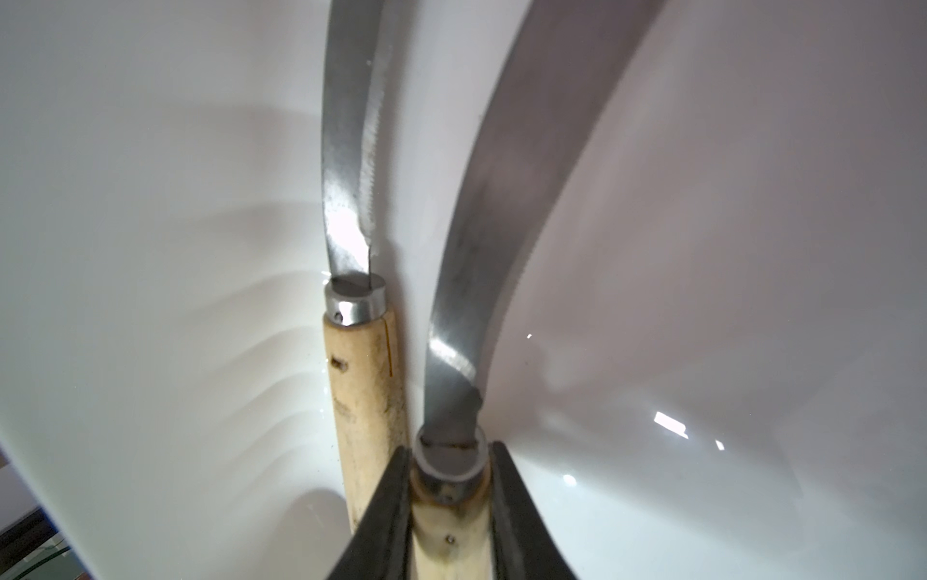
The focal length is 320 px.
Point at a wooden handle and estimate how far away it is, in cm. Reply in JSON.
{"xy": [368, 395], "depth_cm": 9.6}
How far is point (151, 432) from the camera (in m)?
0.088
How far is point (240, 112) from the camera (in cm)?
7.0
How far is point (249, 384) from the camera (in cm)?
10.7
